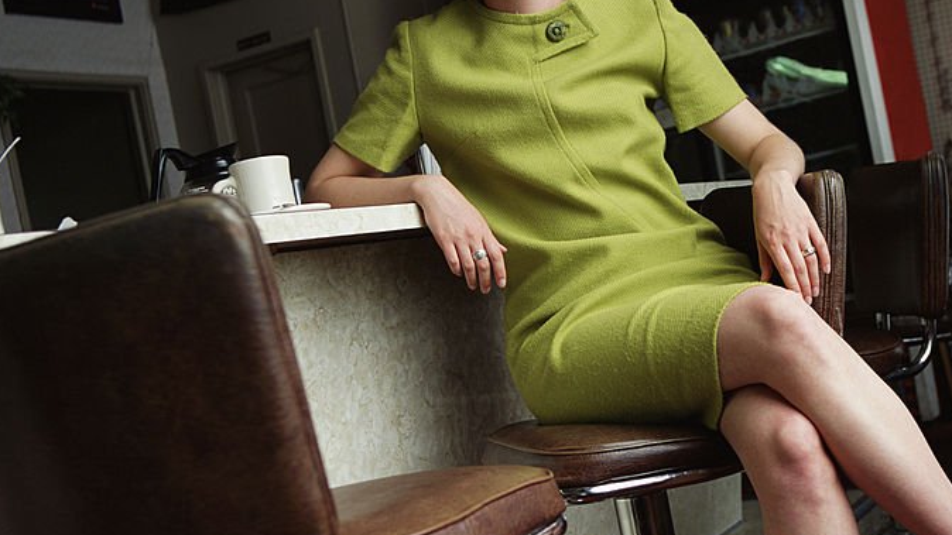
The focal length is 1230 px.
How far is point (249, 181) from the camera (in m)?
1.709
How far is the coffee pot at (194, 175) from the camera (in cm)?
186.2
